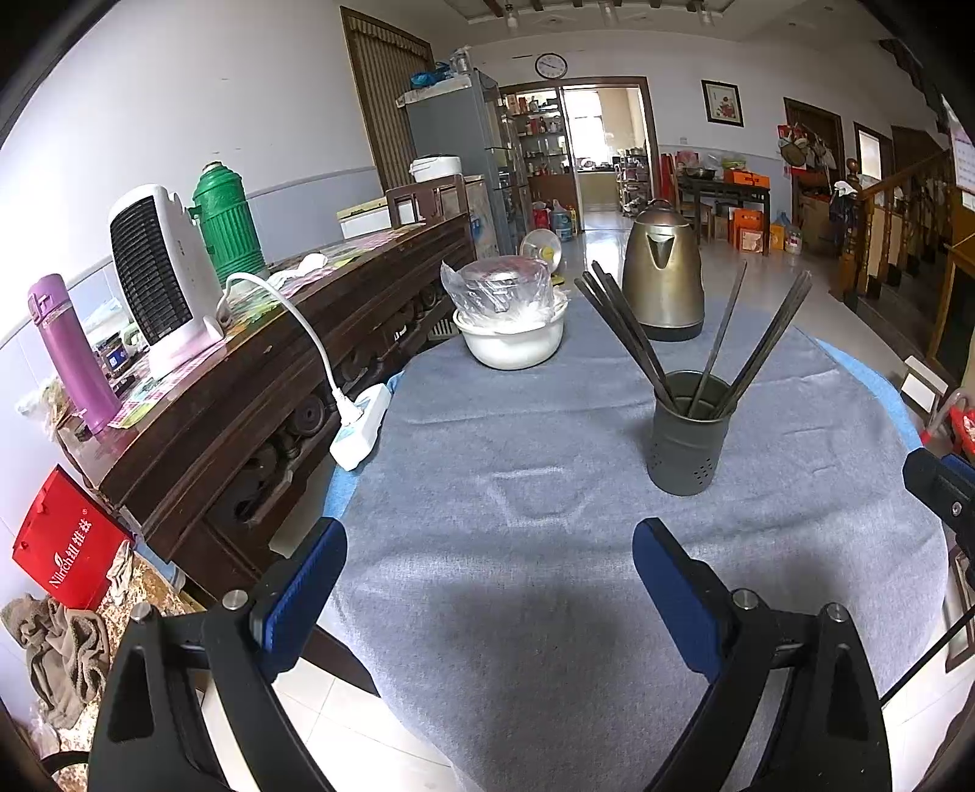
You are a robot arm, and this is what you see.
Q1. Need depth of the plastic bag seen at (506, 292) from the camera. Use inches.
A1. About 19.6 inches from the camera.

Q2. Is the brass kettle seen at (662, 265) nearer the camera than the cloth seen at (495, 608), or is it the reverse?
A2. Closer: the cloth

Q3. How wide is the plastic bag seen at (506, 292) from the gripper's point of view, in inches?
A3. It measures about 5.8 inches.

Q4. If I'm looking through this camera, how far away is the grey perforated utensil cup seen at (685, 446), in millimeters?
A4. It's roughly 297 millimeters from the lens.

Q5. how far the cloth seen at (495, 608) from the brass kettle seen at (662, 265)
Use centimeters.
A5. Just about 52.8 centimeters.

